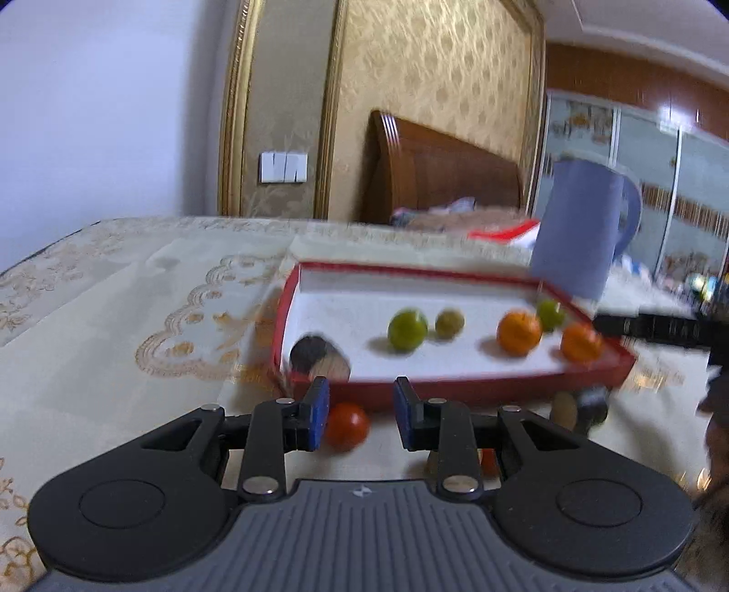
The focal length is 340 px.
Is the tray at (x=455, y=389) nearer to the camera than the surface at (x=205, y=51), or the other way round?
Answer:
the tray at (x=455, y=389)
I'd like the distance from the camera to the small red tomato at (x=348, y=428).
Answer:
approximately 7.0in
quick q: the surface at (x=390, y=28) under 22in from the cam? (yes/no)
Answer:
no
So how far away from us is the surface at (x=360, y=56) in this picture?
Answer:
approximately 41.4in
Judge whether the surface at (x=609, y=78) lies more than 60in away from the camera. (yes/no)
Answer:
yes
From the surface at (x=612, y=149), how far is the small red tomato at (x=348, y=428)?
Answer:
approximately 153.4in
